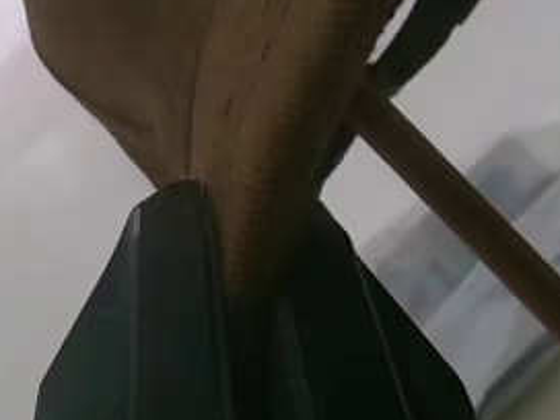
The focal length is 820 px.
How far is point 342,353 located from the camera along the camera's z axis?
6.9cm

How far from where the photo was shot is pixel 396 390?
2.71 inches

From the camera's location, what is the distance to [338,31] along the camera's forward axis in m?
0.07

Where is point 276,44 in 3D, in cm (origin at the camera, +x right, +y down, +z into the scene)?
(0.0, -1.6, 7.7)

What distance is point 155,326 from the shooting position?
66 mm

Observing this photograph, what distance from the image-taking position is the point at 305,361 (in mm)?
68

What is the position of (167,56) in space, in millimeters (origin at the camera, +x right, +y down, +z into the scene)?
(-19, -26, 138)

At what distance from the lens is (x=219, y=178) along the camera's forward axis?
82 millimetres

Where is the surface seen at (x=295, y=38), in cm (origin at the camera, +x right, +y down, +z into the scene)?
(0.1, -1.5, 7.2)

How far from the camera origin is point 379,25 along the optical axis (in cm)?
7.1

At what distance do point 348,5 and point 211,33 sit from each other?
5.9cm

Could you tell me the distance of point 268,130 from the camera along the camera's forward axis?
7.2cm

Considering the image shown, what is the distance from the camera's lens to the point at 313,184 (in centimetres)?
7.4
